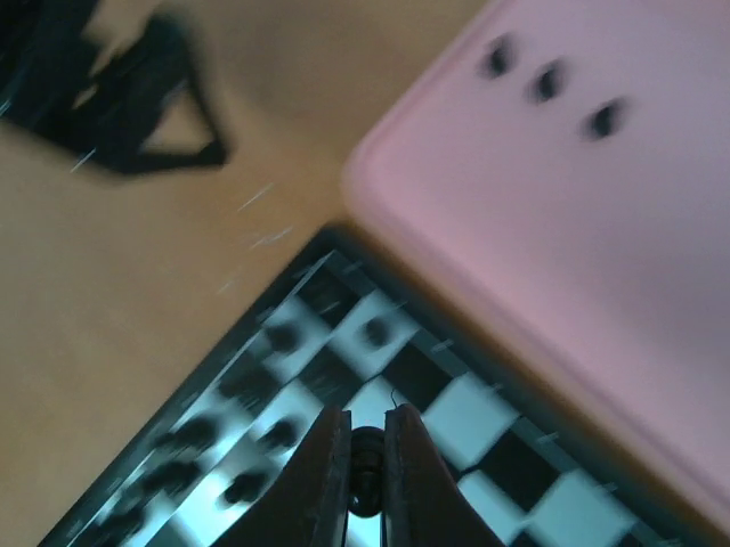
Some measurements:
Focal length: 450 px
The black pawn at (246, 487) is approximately 0.6 inches in width.
